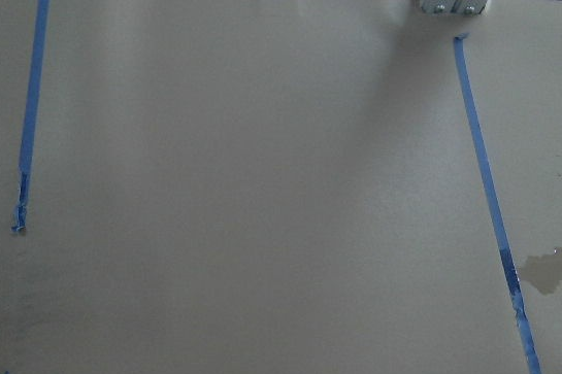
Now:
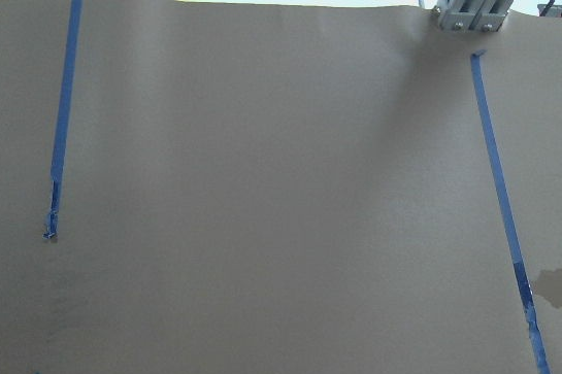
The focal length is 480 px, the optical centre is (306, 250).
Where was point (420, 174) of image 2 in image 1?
[403, 160]
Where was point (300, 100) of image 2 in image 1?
[279, 86]
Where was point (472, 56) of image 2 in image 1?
[455, 39]
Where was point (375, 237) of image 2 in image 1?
[358, 225]
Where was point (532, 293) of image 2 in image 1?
[519, 279]
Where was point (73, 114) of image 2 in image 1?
[42, 103]
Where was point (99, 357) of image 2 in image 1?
[71, 354]
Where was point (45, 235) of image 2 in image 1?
[13, 228]
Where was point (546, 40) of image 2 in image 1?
[529, 23]
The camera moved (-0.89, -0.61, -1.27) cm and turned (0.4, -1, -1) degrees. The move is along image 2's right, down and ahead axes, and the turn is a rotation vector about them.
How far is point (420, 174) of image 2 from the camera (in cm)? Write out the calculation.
In image 1: (403, 160)
Lens distortion: small
Corrected for the turn = (403, 160) rotated by (-0.4, 1, 1) degrees = (413, 165)
Shift in y = 165 − 174 = -9 px, too small to triangulate
Depth by eye ≈ 44.6 cm
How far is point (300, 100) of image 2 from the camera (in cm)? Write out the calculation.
In image 1: (279, 86)
Lens distortion: small
Corrected for the turn = (279, 86) rotated by (-0.4, 1, 1) degrees = (290, 89)
Shift in y = 89 − 100 = -11 px
Pixels from centre = 89 − 250 = -161 px
Depth = (focal length × move down − pixels from centre × move ahead) ÷ shift = (480 × (-0.61) − (-161) × (-1.27)) ÷ (-11) = (-292.8 − 204.47) ÷ (-11) = -497.27 ÷ (-11) = 45.2 cm
